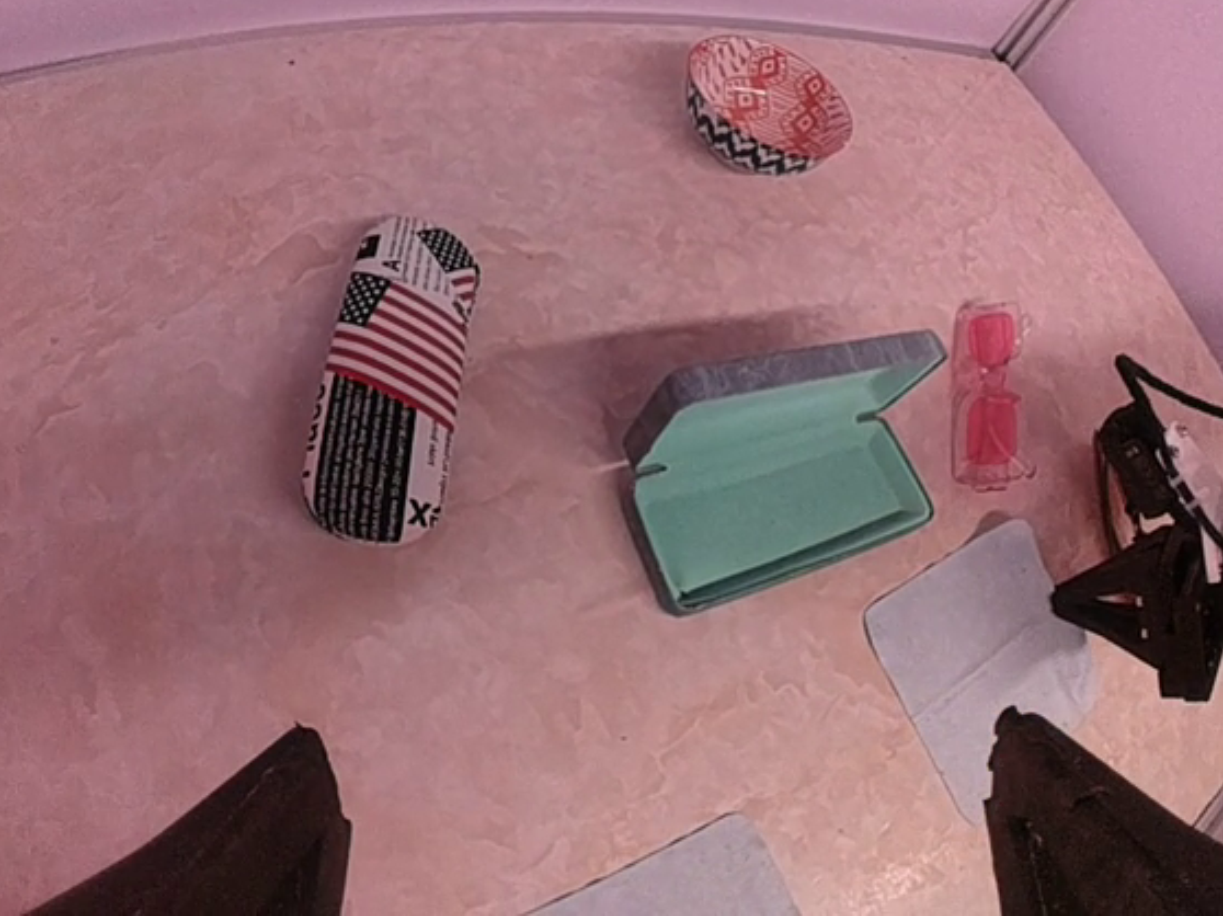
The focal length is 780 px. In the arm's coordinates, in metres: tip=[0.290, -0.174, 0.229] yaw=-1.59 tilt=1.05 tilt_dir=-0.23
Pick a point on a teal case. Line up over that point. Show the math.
Teal case: at (772, 467)
Going straight down, the gripper lands at: (476, 803)
Gap right in the image ≈ 0.139 m
Gap up in the image ≈ 0.166 m
Image right, in the arm's axes = (cos(yaw), sin(yaw)) = (cos(-1.59), sin(-1.59)) = (-0.019, -1.000)
Image up, in the arm's axes = (-sin(yaw), cos(yaw)) = (1.000, -0.019)
Move = gap right * image right + gap up * image up = 0.139 * (-0.019, -1.000) + 0.166 * (1.000, -0.019) = (0.163, -0.142) m
New position = tip + move = (0.290, -0.174) + (0.163, -0.142) = (0.453, -0.316) m
Length of the move = sqrt(0.163^2 + (-0.142)^2) = 0.216 m
Lined up already (within 0.02 m)? 0.216 >= 0.02, so no
